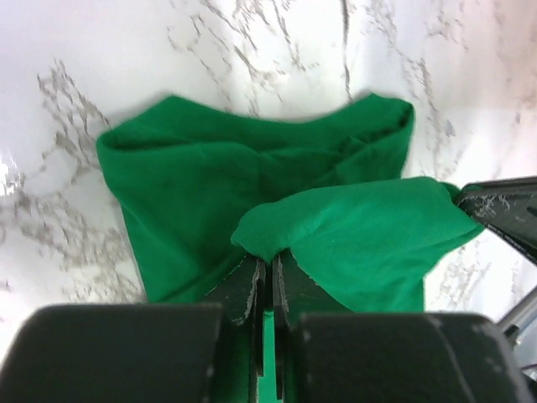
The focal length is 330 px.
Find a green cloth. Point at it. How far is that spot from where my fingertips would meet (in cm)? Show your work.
Where the fingertips would meet: at (269, 244), depth ≈ 14.9 cm
Green cloth: at (211, 163), depth ≈ 16.0 cm
Ahead = object depth - fingertip depth = 16.0 - 14.9 = 1.1 cm
Right of the fingertips ≈ -2.8 cm
Down from the fingertips ≈ -3.8 cm
Total distance = √(ahead² + right² + down²) = √(1.1² + (-2.8)² + (-3.8)²) = 4.8 cm
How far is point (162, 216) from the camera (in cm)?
15.7
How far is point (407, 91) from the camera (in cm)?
23.9
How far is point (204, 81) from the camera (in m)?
0.16
